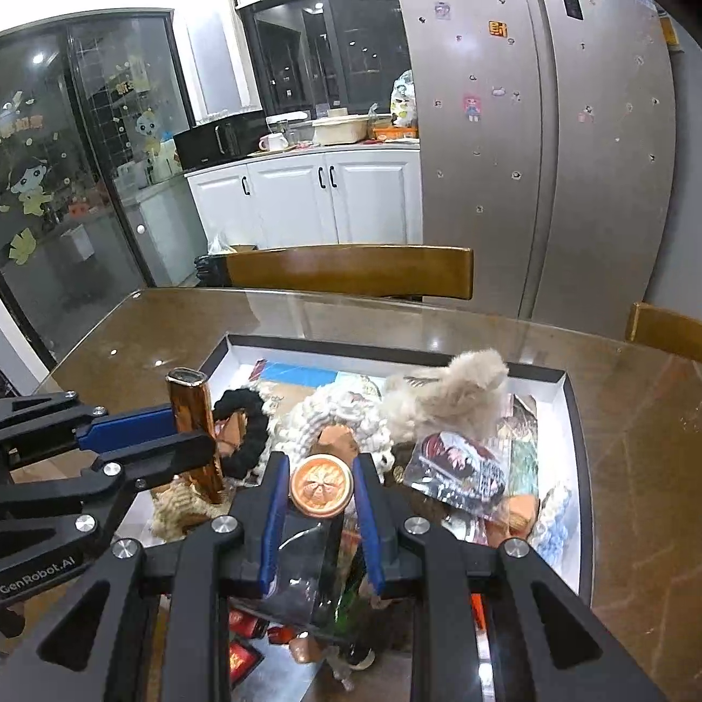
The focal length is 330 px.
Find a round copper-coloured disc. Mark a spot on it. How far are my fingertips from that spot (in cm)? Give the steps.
Where the fingertips would meet: at (321, 463), depth ≈ 12.9 cm
Round copper-coloured disc: at (322, 483), depth ≈ 12.0 cm
Ahead = object depth - fingertip depth = 12.0 - 12.9 = -0.9 cm
Right of the fingertips ≈ 0.0 cm
Down from the fingertips ≈ 0.5 cm
Straight-line distance = sqrt(ahead^2 + right^2 + down^2) = sqrt((-0.9)^2 + 0.0^2 + 0.5^2) = 1.0 cm
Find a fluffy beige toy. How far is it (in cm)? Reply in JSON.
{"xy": [449, 393], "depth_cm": 17.9}
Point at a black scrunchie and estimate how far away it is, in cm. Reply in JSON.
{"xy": [244, 426], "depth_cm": 21.6}
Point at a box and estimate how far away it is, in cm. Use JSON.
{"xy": [570, 410], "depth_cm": 20.0}
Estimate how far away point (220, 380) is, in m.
0.310
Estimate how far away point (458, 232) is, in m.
0.980
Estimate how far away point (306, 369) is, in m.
0.305
